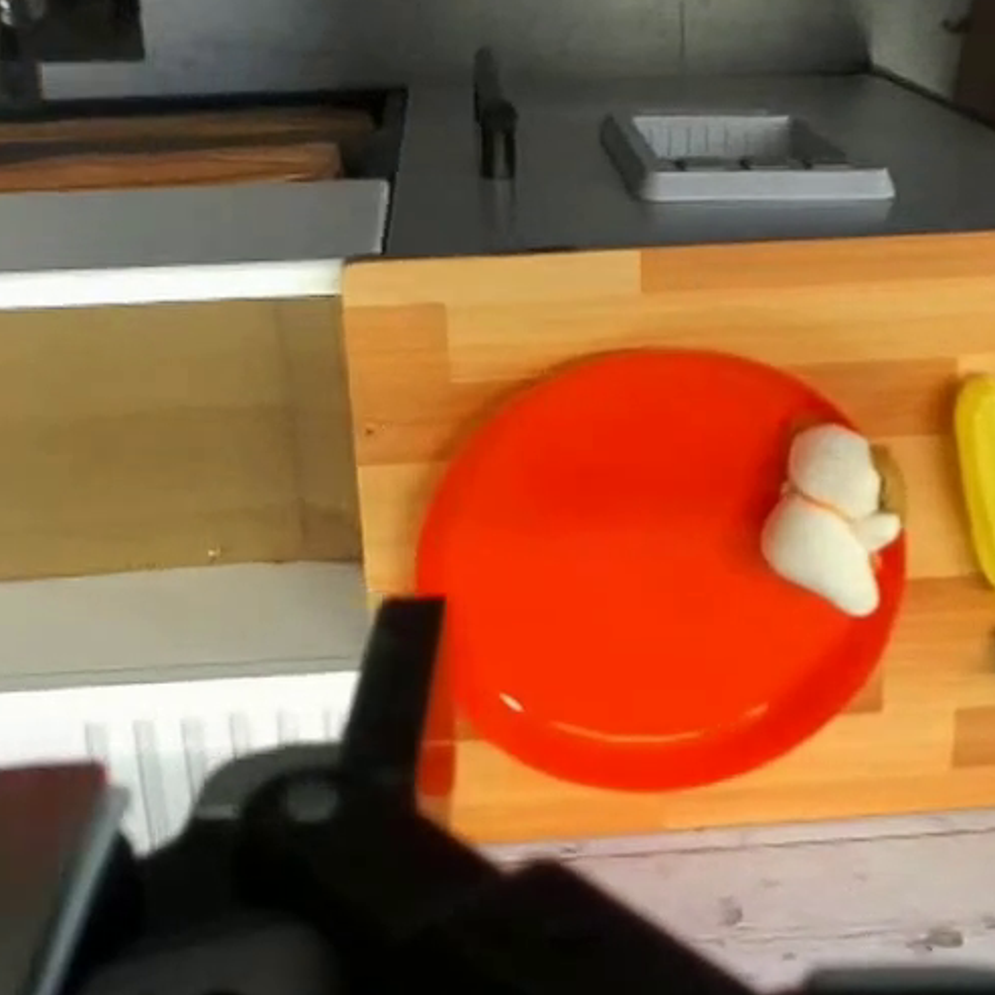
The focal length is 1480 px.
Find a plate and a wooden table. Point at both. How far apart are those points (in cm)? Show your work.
Plate: at (609, 561), depth ≈ 56.5 cm
Wooden table: at (510, 306), depth ≈ 53.2 cm
Difference in the image plane ≈ 10.0 cm
Depth difference = 56.5 - 53.2 = 3.3 cm
Straight-line distance = √(difference in the image plane² + depth difference²) = √(10.0² + 3.3²) = 10.5 cm
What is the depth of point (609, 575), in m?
0.568
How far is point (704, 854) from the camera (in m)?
0.621
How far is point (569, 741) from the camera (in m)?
0.590
